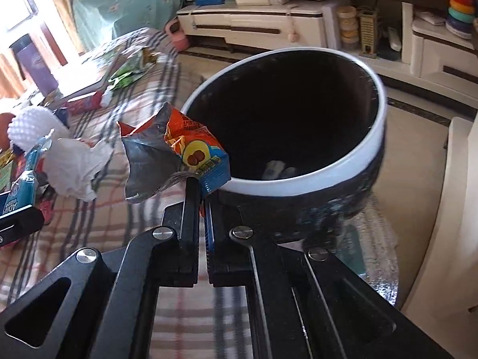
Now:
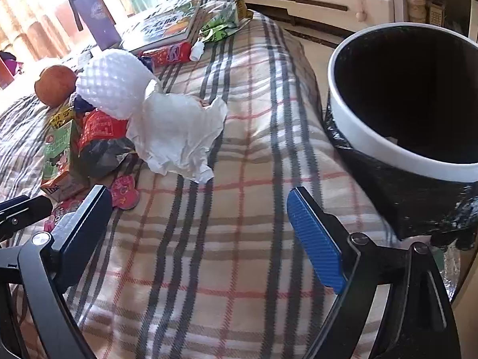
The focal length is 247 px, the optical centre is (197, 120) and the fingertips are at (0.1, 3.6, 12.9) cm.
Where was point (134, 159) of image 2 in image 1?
[52, 189]
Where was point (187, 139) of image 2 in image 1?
[78, 171]
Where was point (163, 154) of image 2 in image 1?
[65, 182]
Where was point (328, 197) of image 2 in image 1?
[163, 209]
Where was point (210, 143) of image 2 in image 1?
[94, 173]
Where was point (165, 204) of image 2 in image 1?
[68, 219]
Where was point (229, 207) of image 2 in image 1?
[103, 219]
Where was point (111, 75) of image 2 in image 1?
[30, 125]
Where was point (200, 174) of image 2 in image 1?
[86, 195]
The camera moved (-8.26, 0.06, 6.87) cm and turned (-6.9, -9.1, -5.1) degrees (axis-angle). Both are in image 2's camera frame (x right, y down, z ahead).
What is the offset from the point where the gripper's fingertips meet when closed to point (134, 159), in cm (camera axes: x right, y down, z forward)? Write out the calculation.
Same point in image 1: (52, 189)
Lens distortion: too large to triangulate
Estimated depth: about 23.4 cm
Right of the camera: about -6.1 cm
Down from the camera: about 3.8 cm
From the fingertips = (right, down, depth) - fingertips = (-6.1, 3.8, 23.4) - (0.1, 3.6, 12.9) = (-6.2, 0.2, 10.5) cm
Would the fingertips close on that exact spot? no
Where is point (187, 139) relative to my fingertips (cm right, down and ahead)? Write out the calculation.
Same point in image 1: (78, 171)
Lens distortion: too large to triangulate
Estimated depth: about 18.4 cm
Right of the camera = (x - centre x) * depth / focal length = (187 - 197) * 18.4 / 247 = -0.7 cm
Down from the camera = (y - centre y) * depth / focal length = (139 - 120) * 18.4 / 247 = 1.4 cm
From the fingertips = (right, down, depth) - fingertips = (-0.7, 1.4, 18.4) - (0.1, 3.6, 12.9) = (-0.8, -2.2, 5.5) cm
Would the fingertips close on that exact spot? no
